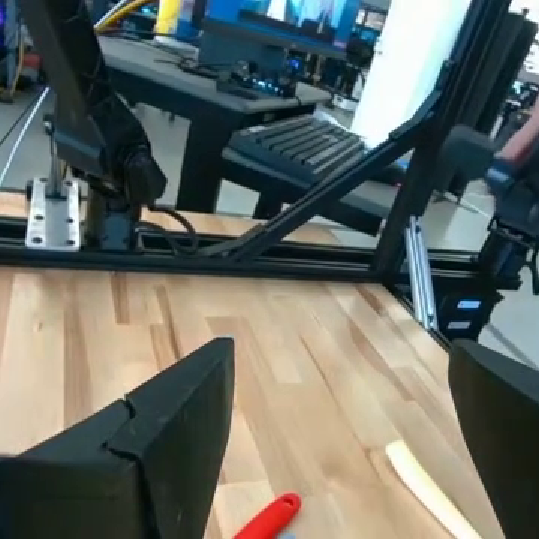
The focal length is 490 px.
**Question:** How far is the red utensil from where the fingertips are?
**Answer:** approximately 246 mm

